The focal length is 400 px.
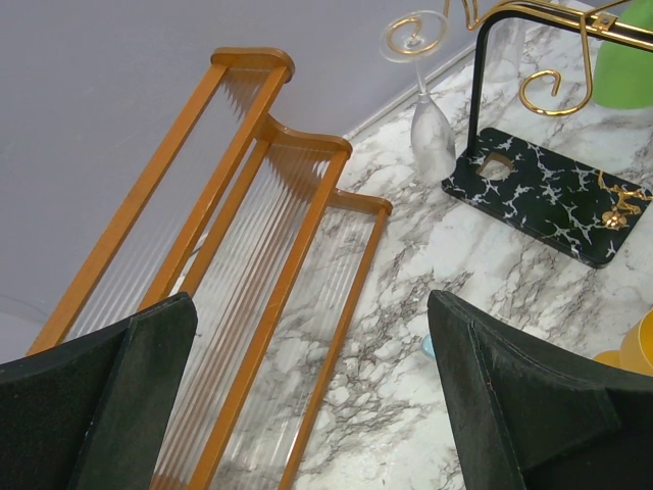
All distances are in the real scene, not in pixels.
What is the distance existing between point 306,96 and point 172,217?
36.1 centimetres

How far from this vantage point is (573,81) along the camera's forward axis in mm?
692

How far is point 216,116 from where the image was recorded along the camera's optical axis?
0.46m

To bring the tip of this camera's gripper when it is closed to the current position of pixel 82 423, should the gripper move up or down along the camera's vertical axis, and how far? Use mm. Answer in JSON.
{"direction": "down", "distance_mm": 17}

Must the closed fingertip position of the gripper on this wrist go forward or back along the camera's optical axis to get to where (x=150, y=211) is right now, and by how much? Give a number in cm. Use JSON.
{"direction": "forward", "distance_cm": 25.6}

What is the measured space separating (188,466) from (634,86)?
0.75 meters

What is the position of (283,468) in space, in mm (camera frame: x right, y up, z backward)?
(-62, -288, -527)

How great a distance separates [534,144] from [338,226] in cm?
33.9

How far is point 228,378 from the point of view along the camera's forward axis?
1.927 ft

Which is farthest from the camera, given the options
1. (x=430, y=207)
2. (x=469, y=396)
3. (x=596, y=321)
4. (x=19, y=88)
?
(x=430, y=207)

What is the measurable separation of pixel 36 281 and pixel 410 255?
57.9cm

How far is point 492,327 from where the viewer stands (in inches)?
4.09

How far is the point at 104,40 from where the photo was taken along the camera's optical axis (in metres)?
0.45

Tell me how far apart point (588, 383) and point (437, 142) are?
468 mm

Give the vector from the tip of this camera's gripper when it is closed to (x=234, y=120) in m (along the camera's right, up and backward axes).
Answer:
(-0.104, 0.168, -0.313)

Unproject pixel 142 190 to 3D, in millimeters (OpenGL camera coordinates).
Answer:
(-193, 61, -408)

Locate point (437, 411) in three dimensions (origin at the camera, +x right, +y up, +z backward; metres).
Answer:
(0.137, -0.207, -0.511)

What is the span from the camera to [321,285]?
63.4 centimetres

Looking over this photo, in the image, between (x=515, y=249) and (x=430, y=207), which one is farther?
(x=430, y=207)

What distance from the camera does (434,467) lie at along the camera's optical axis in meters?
0.48

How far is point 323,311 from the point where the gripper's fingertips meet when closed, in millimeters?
470

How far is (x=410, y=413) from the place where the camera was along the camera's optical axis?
518mm

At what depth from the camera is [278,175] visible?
25.41 inches

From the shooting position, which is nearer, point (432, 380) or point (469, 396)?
point (469, 396)

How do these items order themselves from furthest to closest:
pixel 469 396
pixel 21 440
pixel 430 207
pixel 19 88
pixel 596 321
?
pixel 430 207
pixel 596 321
pixel 19 88
pixel 469 396
pixel 21 440

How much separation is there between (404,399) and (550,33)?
2.394 feet

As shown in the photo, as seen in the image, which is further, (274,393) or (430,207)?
(430,207)
